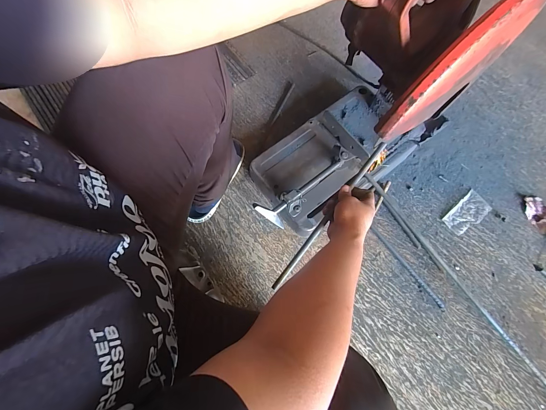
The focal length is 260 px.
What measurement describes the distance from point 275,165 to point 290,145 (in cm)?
7.7

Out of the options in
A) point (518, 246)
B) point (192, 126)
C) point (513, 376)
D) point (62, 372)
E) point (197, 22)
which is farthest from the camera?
point (518, 246)

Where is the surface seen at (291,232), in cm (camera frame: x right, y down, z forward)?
(5.1, 7.8, 72.2)

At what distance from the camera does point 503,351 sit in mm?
637

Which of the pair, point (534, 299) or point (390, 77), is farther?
point (534, 299)

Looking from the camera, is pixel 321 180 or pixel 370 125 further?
pixel 370 125

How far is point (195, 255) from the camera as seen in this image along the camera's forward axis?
0.70m

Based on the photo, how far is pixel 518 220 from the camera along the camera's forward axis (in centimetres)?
73.5

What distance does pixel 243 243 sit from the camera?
71.3 cm

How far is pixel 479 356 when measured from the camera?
637 millimetres

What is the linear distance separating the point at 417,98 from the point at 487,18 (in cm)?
10.1

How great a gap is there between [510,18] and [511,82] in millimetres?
802

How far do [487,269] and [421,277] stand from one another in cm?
18.7

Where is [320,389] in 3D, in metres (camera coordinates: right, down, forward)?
(0.037, 0.143, 0.200)

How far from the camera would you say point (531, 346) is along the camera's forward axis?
0.64 metres

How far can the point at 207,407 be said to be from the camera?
0.487ft

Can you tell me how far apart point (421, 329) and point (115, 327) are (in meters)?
0.73

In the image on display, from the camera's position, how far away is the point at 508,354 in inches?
24.98

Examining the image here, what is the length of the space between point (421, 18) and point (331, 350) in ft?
1.54

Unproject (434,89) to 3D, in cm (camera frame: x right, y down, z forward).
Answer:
(20.3, -14.5, 32.3)

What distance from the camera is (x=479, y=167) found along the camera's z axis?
0.79 meters

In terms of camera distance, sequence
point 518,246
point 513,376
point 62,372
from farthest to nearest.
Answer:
point 518,246 > point 513,376 > point 62,372
